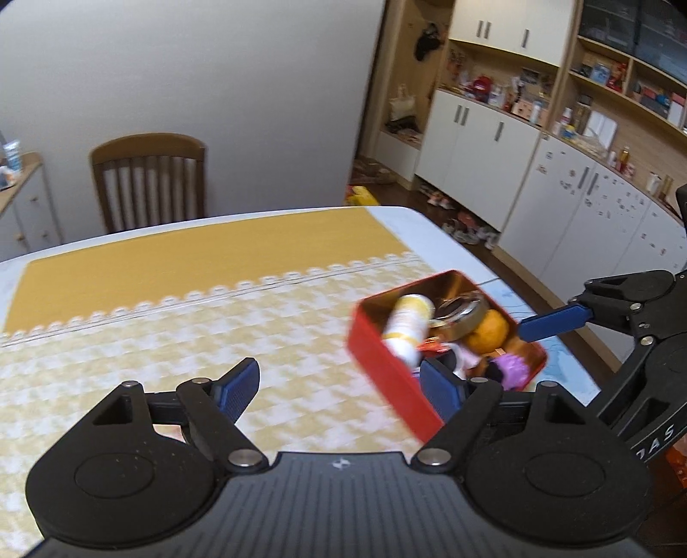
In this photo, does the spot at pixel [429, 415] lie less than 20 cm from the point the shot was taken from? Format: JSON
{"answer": false}
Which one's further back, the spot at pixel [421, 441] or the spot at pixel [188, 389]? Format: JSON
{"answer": "spot at pixel [421, 441]"}
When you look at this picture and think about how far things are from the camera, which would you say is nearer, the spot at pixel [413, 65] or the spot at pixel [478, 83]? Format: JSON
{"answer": "spot at pixel [478, 83]"}
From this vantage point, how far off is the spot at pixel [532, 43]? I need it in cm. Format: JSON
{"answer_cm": 130.1}
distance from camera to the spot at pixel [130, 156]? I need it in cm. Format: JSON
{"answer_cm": 82.1}
